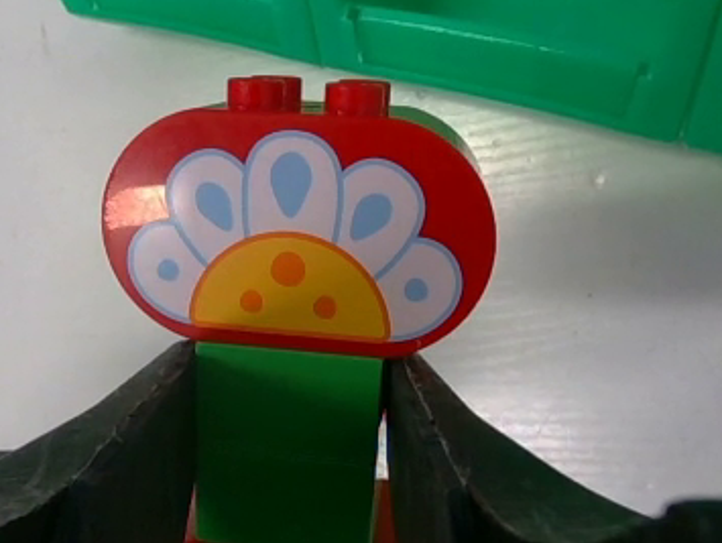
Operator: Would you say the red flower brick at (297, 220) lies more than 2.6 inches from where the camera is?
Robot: yes
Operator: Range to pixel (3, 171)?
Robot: 14.7 inches
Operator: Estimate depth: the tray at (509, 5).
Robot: 11.0 inches
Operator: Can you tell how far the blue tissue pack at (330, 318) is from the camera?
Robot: I can't tell, because I don't see any blue tissue pack.
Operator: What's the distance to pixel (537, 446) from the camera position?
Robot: 11.4 inches
